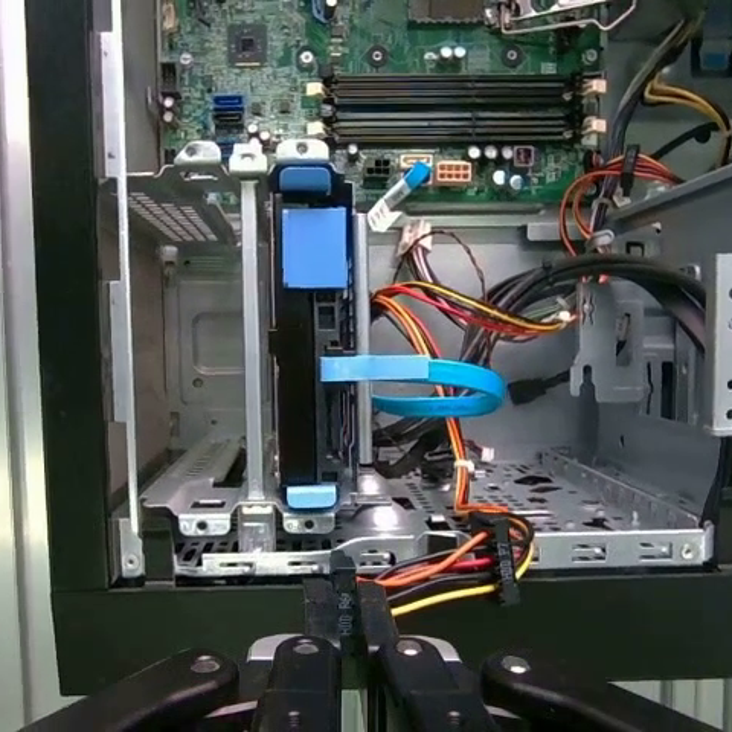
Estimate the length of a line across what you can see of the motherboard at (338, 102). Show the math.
True size ~ 23.5 cm
Edges: (157, 102), (595, 102)
Size in pixels = 595 - 157 = 438 px
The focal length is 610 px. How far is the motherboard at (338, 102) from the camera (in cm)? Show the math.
Depth = focal length * true size / size in pixels = 610 * 23.5 / 438 = 32.7 cm
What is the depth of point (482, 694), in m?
0.101
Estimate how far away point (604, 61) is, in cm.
34.0
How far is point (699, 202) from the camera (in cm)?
25.3
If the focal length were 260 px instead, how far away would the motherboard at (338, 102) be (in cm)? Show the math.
Depth = focal length * true size / size in pixels = 260 * 23.5 / 438 = 13.9 cm
